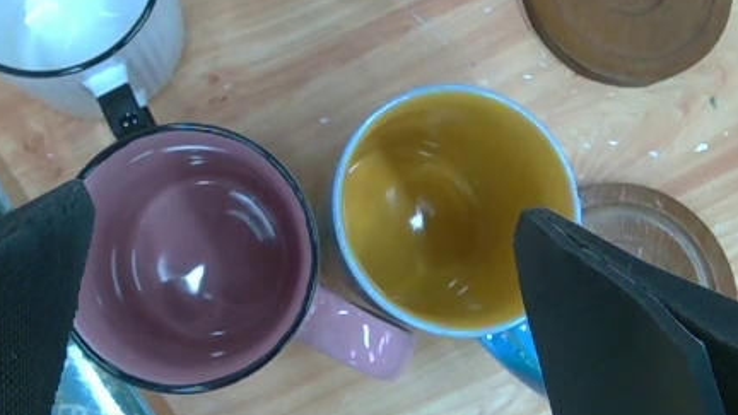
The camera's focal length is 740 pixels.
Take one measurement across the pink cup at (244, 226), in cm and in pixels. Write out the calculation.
Physical size ≈ 7.7 cm
Endpoints: (244, 137), (244, 376)
Size in pixels = 376 − 137 = 239 px
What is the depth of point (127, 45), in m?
0.27
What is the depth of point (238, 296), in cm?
34.1
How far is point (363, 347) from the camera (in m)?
0.25
